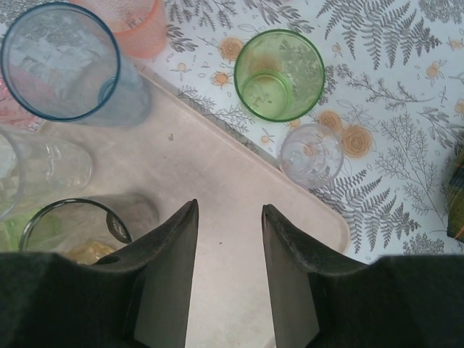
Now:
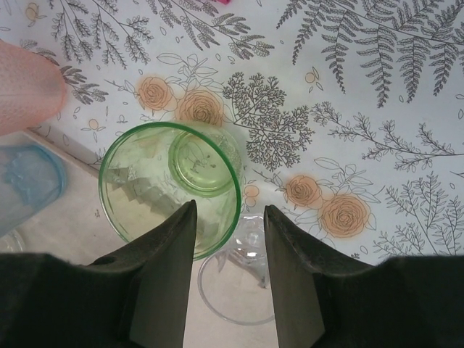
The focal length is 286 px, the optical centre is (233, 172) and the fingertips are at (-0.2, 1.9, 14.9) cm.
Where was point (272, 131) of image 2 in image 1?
[310, 80]
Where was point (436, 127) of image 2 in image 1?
[406, 84]
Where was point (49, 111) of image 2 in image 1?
[148, 53]
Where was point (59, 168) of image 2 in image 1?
[148, 97]
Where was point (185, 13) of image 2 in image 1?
[261, 2]
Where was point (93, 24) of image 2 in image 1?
[195, 0]
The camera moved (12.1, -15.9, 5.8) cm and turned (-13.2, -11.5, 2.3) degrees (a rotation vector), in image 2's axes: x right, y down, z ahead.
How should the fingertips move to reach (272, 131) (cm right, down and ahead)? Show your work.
Match in image 1: (310, 80)
Lens distortion: small
Corrected for the turn = (310, 80) rotated by (13.2, 11.5, -2.3) degrees = (384, -17)
Shift in y = -17 − 131 = -148 px
Pixels from centre = -17 − 172 = -189 px
Depth = (focal length × move down − pixels from centre × move ahead) ÷ shift = (286 × (-15.9) − (-189) × 5.8) ÷ (-148) = (-4547.4 − (-1096.2)) ÷ (-148) = -3451.2 ÷ (-148) = 23.3 cm
Right of the camera = (x − centre x) × depth ÷ focal length = (272 − 233) × 23.3 ÷ 286 = 3.2 cm
Down from the camera = (y − centre y) × depth ÷ focal length = (131 − 172) × 23.3 ÷ 286 = -3.3 cm
From the fingertips = (right, down, depth) − fingertips = (3.2, -3.3, 23.3) − (-0.2, 1.9, 14.9) = (3.4, -5.2, 8.4) cm
Between the fingers? no
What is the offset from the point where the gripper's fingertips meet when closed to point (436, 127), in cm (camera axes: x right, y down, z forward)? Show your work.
Match in image 1: (406, 84)
Lens distortion: small
Corrected for the turn = (406, 84) rotated by (13.2, 11.5, -2.3) degrees = (520, -30)
Shift in y = -30 − 127 = -157 px
Pixels from centre = -30 − 172 = -202 px
Depth = (focal length × move down − pixels from centre × move ahead) ÷ shift = (286 × (-15.9) − (-202) × 5.8) ÷ (-157) = (-4547.4 − (-1171.6)) ÷ (-157) = -3375.8 ÷ (-157) = 21.5 cm
Right of the camera = (x − centre x) × depth ÷ focal length = (436 − 233) × 21.5 ÷ 286 = 15.3 cm
Down from the camera = (y − centre y) × depth ÷ focal length = (127 − 172) × 21.5 ÷ 286 = -3.4 cm
From the fingertips = (right, down, depth) − fingertips = (15.3, -3.4, 21.5) − (-0.2, 1.9, 14.9) = (15.5, -5.3, 6.6) cm
Between the fingers? no
